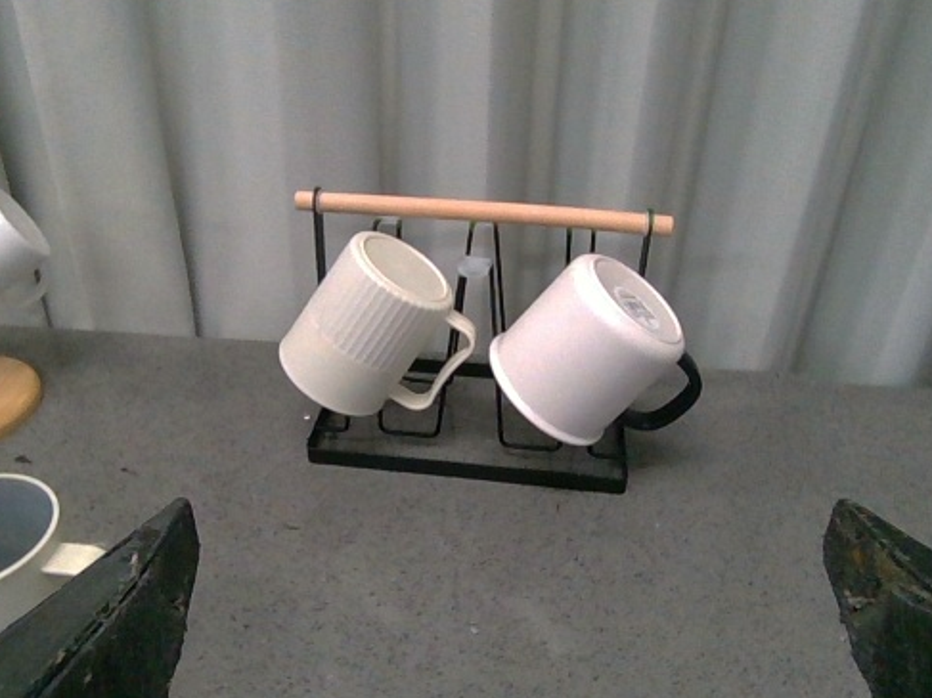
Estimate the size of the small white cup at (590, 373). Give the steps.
Real span ~ 11.4 cm
Edges: (538, 426), (664, 300)
Span in the image = sqrt((664 - 538)**2 + (426 - 300)**2) = 178 px
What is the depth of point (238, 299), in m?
0.70
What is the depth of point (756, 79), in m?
0.58
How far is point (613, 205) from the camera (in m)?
0.61
